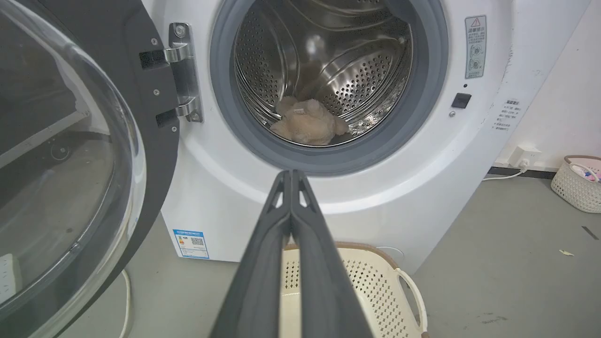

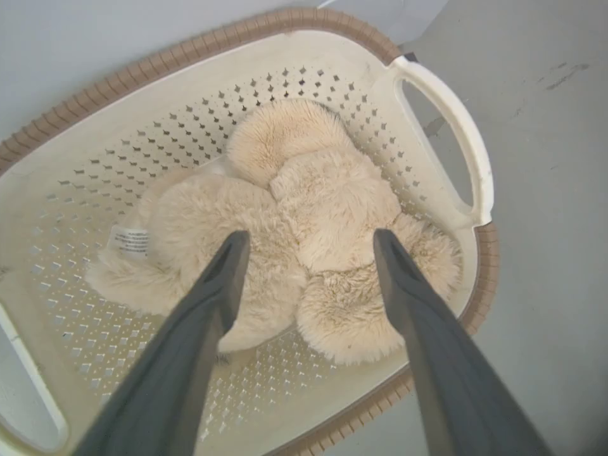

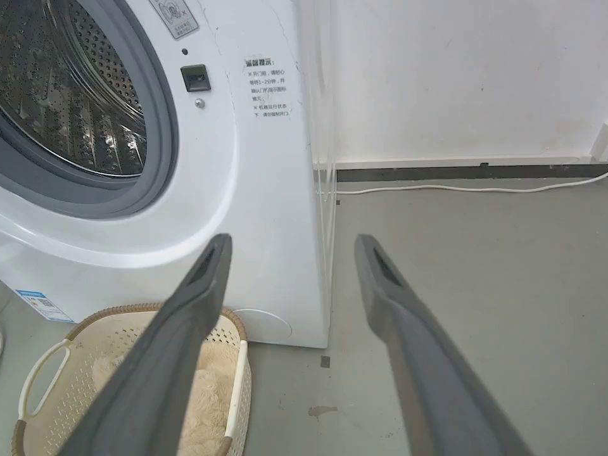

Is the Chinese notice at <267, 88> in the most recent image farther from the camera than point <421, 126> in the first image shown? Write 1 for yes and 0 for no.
0

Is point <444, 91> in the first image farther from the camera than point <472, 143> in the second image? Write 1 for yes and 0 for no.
1

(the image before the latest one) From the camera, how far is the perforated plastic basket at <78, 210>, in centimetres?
25.2

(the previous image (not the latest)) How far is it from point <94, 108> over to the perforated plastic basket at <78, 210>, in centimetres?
10.4

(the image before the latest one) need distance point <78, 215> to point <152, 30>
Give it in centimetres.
16.3

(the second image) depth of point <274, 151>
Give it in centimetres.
24.5

